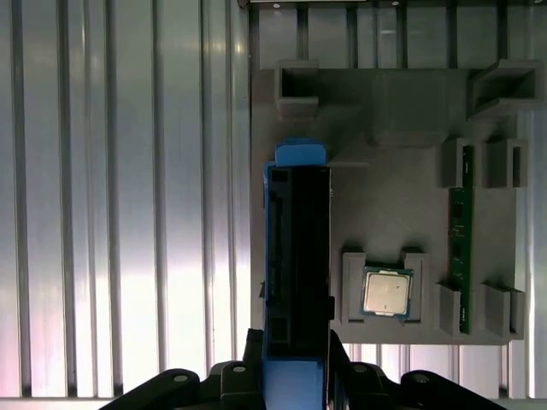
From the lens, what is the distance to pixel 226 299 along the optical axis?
27.7 centimetres

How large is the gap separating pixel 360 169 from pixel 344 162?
0.046 ft

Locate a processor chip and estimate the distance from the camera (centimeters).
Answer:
[387, 293], 25.4 centimeters

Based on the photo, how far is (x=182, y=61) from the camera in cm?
27.1

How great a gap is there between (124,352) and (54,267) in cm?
9.2

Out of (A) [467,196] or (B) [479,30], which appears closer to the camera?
(A) [467,196]

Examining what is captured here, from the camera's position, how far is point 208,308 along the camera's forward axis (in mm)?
278

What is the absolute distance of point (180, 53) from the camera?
0.890ft

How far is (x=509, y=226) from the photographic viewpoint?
0.866ft

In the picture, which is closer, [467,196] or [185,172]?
[467,196]

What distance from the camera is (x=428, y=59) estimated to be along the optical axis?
267mm

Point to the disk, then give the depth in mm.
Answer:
[297,255], 118 mm

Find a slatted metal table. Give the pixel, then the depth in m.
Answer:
[111,214], 0.277 m

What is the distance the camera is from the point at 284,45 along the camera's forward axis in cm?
26.9

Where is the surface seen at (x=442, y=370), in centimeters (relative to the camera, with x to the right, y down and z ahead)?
(13.8, 13.3, 27.5)

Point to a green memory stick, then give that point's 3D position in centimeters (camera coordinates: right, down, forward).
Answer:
(461, 248), at (13.9, 3.0, 24.8)

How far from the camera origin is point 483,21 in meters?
0.27

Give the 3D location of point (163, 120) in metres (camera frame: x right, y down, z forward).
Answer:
(-0.089, -0.071, 0.273)

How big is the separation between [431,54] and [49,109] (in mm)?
312

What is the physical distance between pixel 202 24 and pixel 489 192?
0.868 feet
